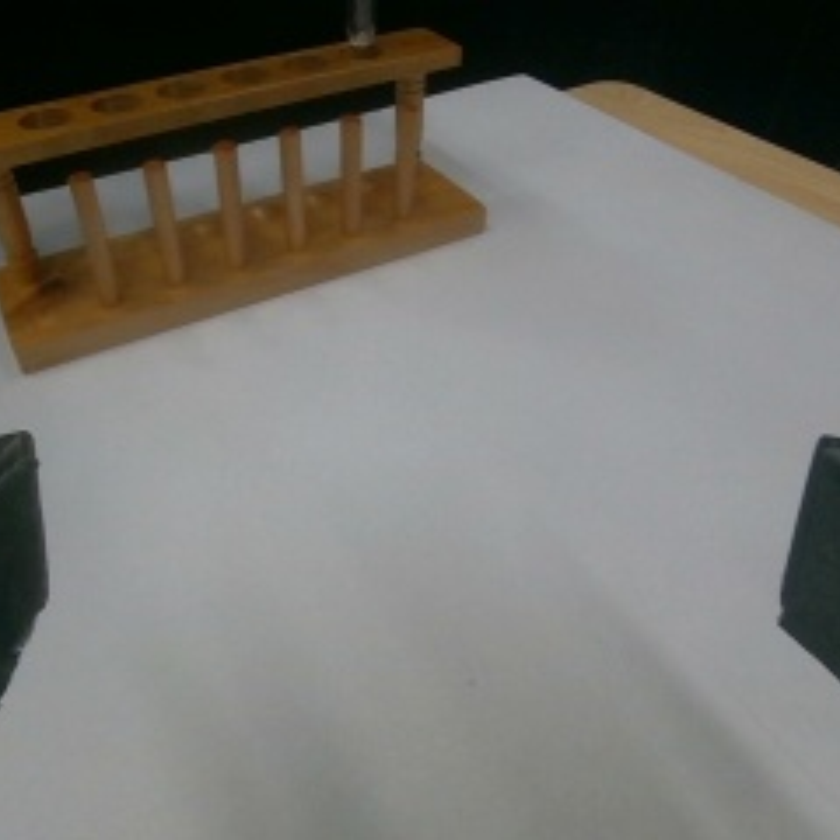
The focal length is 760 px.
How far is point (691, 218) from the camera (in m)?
0.41
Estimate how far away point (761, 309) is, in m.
0.35
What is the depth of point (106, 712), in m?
0.22
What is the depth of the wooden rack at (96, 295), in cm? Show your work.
Physical size ≈ 20.1 cm
Edges: (2, 244), (420, 140)
Size in the image = √((420 - 2)² + (244 - 140)²) = 431 px
Distance = focal length · physical size / size in the image = 760 · 20.1 / 431 = 35.4 cm
